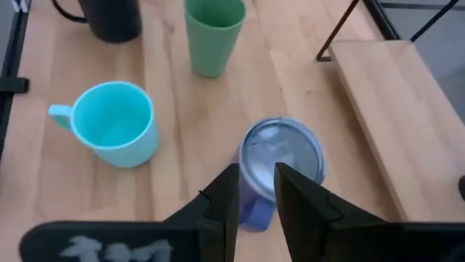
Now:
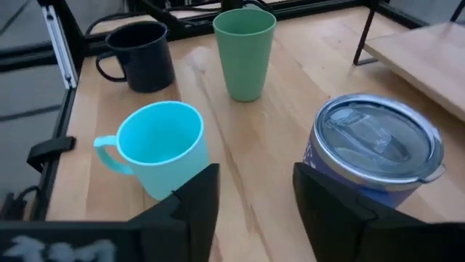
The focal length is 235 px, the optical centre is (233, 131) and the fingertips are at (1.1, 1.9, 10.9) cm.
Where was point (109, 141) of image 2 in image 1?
[64, 111]
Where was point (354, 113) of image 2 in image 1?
[277, 135]
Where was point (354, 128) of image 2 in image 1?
[271, 148]
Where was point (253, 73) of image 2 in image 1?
[215, 57]
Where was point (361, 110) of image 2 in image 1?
[283, 133]
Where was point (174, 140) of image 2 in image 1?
[126, 121]
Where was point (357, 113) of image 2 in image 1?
[279, 135]
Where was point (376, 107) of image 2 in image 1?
[297, 132]
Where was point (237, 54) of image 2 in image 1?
[202, 40]
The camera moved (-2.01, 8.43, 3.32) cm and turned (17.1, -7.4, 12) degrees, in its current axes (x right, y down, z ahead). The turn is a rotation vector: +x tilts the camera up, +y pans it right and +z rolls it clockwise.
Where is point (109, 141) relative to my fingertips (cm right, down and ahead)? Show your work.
Match in image 1: (64, 111)
Lens distortion: small
Corrected for the turn = (64, 111) rotated by (-17.1, 7.4, -12) degrees = (107, 212)
Shift in y = 212 - 141 = 71 px
Pixels from centre = 212 - 131 = 81 px
Depth = (focal length * move down - pixels from centre * move ahead) / shift = (235 * 8.43 - 81 * 3.32) / 71 = (1981.05 - 268.92) / 71 = 1712.13 / 71 = 24.1 cm
Right of the camera = (x - centre x) * depth / focal length = (109 - 233) * 24.1 / 235 = -12.7 cm
Down from the camera = (y - centre y) * depth / focal length = (141 - 131) * 24.1 / 235 = 1.0 cm
Offset = (right, down, depth) - fingertips = (-12.7, 1.0, 24.1) - (1.1, 1.9, 10.9) = (-13.8, -0.9, 13.2) cm
Between the fingers? no
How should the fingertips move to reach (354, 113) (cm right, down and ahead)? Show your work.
Match in image 1: (277, 135)
Lens distortion: small
Corrected for the turn = (277, 135) rotated by (-17.1, 7.4, -12) degrees = (320, 195)
Shift in y = 195 - 113 = 82 px
Pixels from centre = 195 - 131 = 64 px
Depth = (focal length * move down - pixels from centre * move ahead) / shift = (235 * 8.43 - 64 * 3.32) / 82 = (1981.05 - 212.48) / 82 = 1768.57 / 82 = 21.6 cm
Right of the camera = (x - centre x) * depth / focal length = (354 - 233) * 21.6 / 235 = 11.1 cm
Down from the camera = (y - centre y) * depth / focal length = (113 - 131) * 21.6 / 235 = -1.7 cm
Offset = (right, down, depth) - fingertips = (11.1, -1.7, 21.6) - (1.1, 1.9, 10.9) = (10.0, -3.6, 10.7) cm
Between the fingers? no
